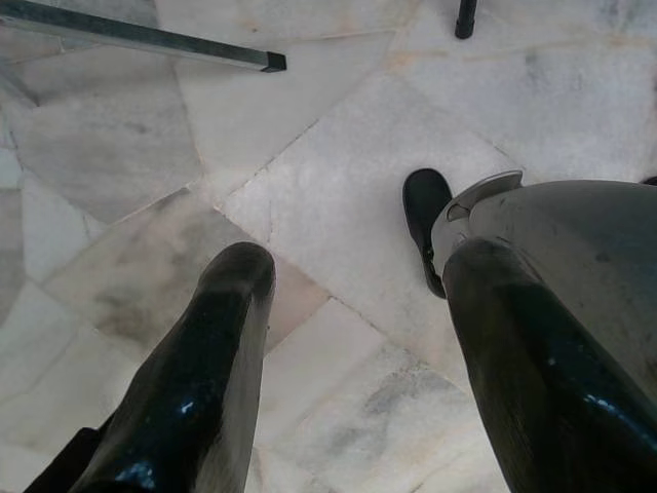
In this image, the depth of the marble floor at pixel (339,134) is roughly 59 cm.
The distance from the camera to the spot at pixel (285,457) is 68 cm.
The spot at pixel (239,456) appears at a camera distance of 7 cm.
The distance from the camera to the spot at pixel (633,88) is 55 cm.
Measured in 3D, the distance from the spot at pixel (260,40) to the marble floor at pixel (339,134) is 17 cm.
